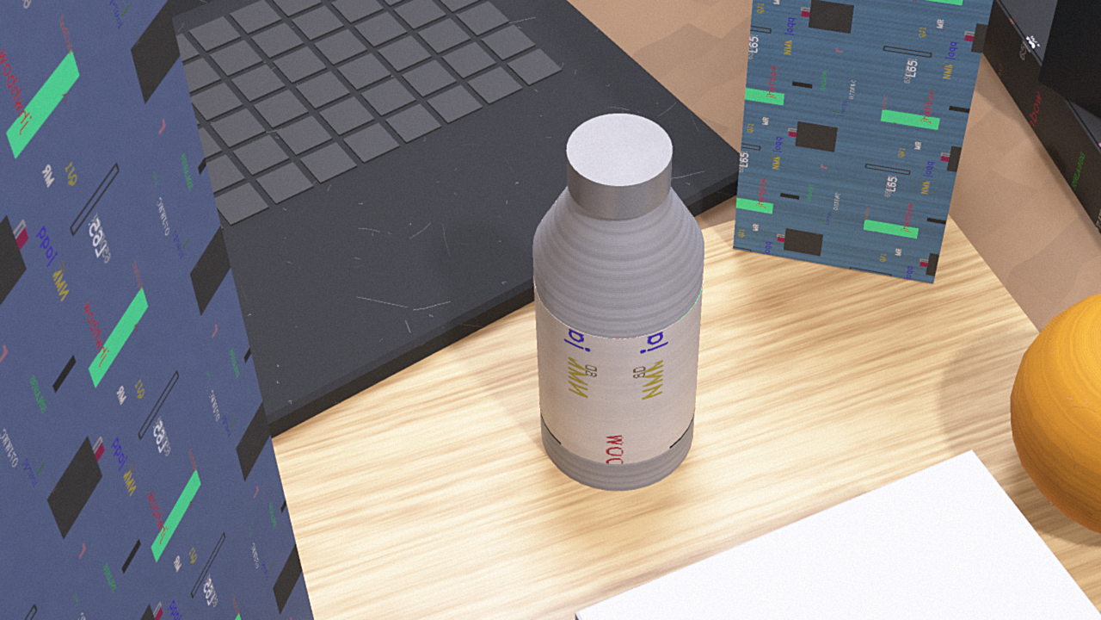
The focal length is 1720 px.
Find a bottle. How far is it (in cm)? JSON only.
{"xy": [618, 309], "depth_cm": 50.1}
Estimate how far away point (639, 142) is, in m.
0.49
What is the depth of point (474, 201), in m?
0.64
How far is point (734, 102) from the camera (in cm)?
69.4
